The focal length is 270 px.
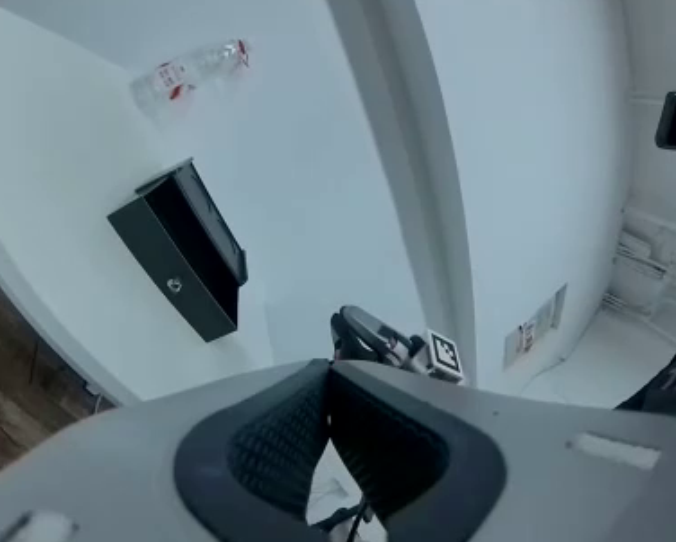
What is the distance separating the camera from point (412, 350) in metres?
0.358

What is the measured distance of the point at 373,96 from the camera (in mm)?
683

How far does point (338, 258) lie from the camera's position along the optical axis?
88.6 centimetres

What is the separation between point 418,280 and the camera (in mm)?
1064

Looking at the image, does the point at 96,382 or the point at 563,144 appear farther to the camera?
the point at 563,144

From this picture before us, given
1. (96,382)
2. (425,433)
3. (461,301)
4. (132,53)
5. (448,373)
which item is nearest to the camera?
(425,433)

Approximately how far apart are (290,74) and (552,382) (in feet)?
8.167

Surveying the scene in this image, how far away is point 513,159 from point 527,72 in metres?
0.308

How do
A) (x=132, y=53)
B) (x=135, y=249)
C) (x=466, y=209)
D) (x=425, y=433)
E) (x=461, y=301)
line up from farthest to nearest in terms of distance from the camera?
(x=461, y=301), (x=466, y=209), (x=132, y=53), (x=135, y=249), (x=425, y=433)

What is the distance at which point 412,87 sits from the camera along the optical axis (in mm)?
667

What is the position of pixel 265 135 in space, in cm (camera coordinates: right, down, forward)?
(-19.0, -35.2, 63.9)

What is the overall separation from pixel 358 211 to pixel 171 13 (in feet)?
2.472

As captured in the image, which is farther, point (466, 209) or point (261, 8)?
point (466, 209)

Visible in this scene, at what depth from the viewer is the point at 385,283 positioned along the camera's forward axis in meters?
1.009

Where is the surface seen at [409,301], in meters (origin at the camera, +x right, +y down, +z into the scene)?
(0.288, 0.127, 1.099)

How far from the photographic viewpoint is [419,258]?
3.335 feet

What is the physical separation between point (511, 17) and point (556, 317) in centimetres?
166.7

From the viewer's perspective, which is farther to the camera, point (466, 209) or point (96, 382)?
point (466, 209)

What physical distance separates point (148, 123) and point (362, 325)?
2.078ft

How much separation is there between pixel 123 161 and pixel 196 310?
26.3 centimetres

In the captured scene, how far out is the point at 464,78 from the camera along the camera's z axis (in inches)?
23.38

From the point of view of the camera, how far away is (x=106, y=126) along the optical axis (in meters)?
0.299

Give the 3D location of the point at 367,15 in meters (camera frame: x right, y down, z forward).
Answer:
(0.095, -0.707, 0.562)
